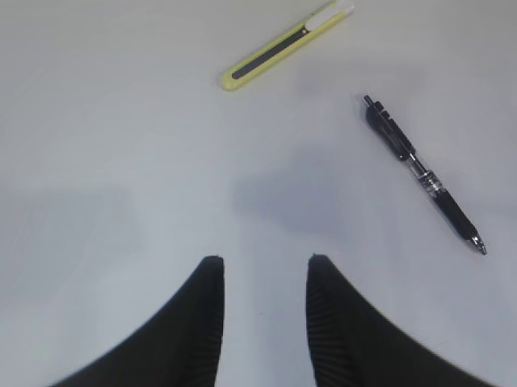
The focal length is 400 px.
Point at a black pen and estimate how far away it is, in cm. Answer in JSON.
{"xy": [424, 172], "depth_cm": 30.1}
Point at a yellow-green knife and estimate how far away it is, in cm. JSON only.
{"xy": [287, 45], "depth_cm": 31.1}
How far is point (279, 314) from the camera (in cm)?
27.4
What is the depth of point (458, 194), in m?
0.31
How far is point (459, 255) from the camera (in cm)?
29.7
